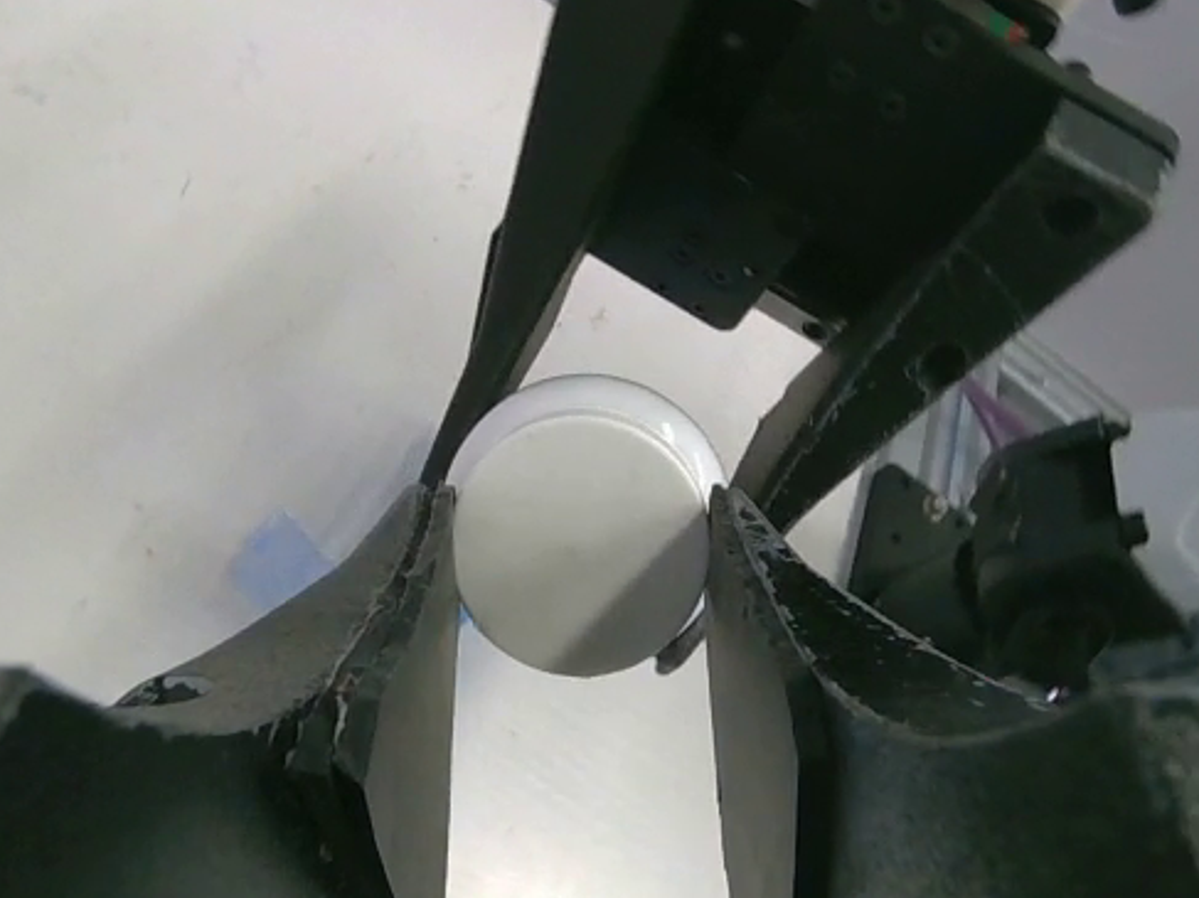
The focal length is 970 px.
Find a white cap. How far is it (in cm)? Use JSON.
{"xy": [582, 480], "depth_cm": 14.0}
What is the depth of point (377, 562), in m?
0.107
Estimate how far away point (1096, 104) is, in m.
0.146
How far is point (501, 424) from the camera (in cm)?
14.6
